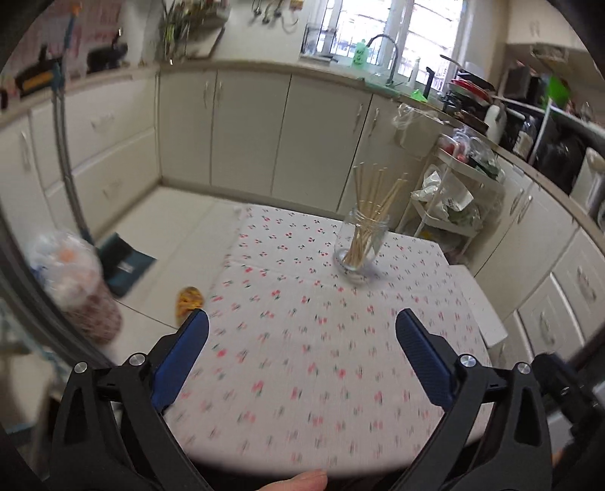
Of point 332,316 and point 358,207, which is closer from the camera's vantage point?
point 332,316

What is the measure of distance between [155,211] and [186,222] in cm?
23.4

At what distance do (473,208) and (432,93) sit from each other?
1.008 m

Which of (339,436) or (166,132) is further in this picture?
(166,132)

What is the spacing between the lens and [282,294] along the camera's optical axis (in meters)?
0.365

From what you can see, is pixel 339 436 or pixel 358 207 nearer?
pixel 339 436

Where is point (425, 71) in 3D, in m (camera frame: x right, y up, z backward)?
(0.868, 1.218, -1.110)

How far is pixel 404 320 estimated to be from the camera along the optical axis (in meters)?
0.102

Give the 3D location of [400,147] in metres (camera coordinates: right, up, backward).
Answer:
(0.471, 0.465, -0.961)

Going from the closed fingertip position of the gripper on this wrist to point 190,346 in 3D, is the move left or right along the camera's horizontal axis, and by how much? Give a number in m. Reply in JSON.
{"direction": "left", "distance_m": 0.049}

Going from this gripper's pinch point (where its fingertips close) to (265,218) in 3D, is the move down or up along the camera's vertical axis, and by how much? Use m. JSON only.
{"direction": "up", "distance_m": 0.094}

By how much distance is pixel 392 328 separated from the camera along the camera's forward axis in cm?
35.1

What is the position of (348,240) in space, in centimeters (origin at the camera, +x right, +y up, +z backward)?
(8.8, 1.1, -42.2)

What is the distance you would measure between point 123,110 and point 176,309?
0.955 m

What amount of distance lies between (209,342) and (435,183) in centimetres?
100.2

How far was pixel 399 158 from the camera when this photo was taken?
3.278 feet

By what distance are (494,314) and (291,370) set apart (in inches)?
33.16

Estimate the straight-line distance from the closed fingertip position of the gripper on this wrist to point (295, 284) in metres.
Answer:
0.257

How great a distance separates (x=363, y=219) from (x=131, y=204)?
49.88 inches

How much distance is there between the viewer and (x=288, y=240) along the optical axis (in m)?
0.468

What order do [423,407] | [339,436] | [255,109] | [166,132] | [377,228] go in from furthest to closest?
1. [166,132]
2. [255,109]
3. [377,228]
4. [423,407]
5. [339,436]

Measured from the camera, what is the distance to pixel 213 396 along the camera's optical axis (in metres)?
0.218

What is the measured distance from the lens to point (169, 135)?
1.072 m

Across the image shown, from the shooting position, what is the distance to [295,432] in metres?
0.205

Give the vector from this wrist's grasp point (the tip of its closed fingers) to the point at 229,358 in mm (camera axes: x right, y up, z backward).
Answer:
(-90, -109, -132)

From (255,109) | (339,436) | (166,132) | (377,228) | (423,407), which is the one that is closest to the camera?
(339,436)

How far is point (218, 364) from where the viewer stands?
0.252 meters
